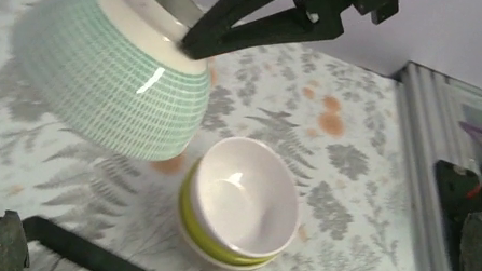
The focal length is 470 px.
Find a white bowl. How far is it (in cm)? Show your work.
Location: (244, 186)
Edges: (204, 155), (290, 242)
Size in the image = √((290 - 204)² + (242 - 155)²) = 122 px
Actual size ≈ 11.0 cm
Depth = focal length × actual size / size in the image = 470 × 11.0 / 122 = 42.4 cm
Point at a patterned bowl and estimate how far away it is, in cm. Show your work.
Location: (107, 67)
Edges: (30, 82), (192, 60)
Size in the image = √((192 - 30)² + (82 - 60)²) = 163 px
Actual size ≈ 7.5 cm
Depth = focal length × actual size / size in the image = 470 × 7.5 / 163 = 21.6 cm
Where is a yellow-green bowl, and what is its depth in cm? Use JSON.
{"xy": [205, 242], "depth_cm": 39.7}
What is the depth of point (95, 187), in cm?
47.9
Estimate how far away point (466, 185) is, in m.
0.645
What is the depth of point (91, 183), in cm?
48.1
